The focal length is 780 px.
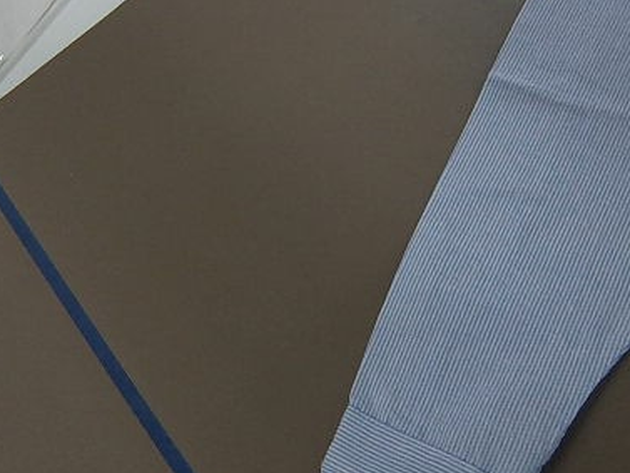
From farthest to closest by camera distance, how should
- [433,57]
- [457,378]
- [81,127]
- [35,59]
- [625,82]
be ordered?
[35,59] > [81,127] > [433,57] > [625,82] > [457,378]

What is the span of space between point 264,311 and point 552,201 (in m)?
0.20

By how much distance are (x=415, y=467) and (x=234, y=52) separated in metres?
0.33

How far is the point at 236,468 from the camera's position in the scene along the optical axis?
484 millimetres

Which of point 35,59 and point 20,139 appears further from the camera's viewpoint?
point 35,59

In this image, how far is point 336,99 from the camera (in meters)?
0.56

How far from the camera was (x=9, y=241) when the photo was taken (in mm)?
574

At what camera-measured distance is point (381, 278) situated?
0.51 meters

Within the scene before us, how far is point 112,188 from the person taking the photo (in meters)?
0.57

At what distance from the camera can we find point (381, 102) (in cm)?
55.0

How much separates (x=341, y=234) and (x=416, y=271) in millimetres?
57

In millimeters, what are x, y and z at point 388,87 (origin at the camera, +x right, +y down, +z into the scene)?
(53, -107, 553)

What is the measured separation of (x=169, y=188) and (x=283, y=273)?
0.364 feet

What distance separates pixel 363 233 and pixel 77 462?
23.4 centimetres

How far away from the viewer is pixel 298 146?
552 mm

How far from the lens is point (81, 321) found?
1.769ft

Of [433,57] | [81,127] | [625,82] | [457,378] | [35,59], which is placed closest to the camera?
[457,378]

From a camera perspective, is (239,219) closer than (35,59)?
Yes

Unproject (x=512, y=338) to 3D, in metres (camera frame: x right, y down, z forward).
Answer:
(0.119, 0.061, 0.474)

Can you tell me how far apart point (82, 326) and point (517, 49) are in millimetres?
358

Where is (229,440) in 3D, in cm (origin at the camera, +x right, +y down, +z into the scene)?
(-5.3, 12.5, 49.0)

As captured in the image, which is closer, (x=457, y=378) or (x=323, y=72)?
(x=457, y=378)

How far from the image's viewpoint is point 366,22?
1.889 feet
